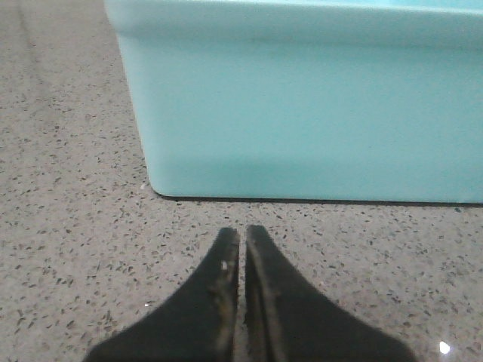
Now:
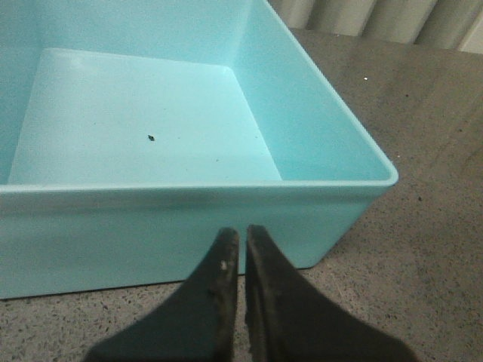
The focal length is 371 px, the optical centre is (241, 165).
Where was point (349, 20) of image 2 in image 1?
out of view
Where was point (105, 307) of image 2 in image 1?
[279, 216]
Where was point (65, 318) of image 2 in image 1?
[238, 220]
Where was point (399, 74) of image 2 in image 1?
out of view
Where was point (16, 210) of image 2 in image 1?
[213, 35]
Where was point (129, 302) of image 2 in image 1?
[304, 215]
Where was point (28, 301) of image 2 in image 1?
[199, 204]
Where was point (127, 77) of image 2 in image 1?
hidden
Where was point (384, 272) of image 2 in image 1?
out of view
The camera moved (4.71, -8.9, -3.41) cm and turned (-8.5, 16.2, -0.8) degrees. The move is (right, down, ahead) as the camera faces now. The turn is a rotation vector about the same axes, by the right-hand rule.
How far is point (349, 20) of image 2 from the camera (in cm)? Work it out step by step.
Match in image 1: out of view, so can't triangulate
Depth ≈ 67.9 cm
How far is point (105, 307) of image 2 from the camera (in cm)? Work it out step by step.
Match in image 1: (279, 216)
Lens distortion: small
With the camera's turn undone = (279, 216) rotated by (8.5, -16.2, 0.8) degrees = (173, 160)
Disparity in y = 160 - 307 = -147 px
Pixels from centre = 160 - 165 = -5 px
Depth = (focal length * move down - pixels from centre * move ahead) / disparity = (371 * (-8.9) - (-5) * (-3.41)) / (-147) = (-3301.9 - 17.05) / (-147) = -3318.95 / (-147) = 22.6 cm
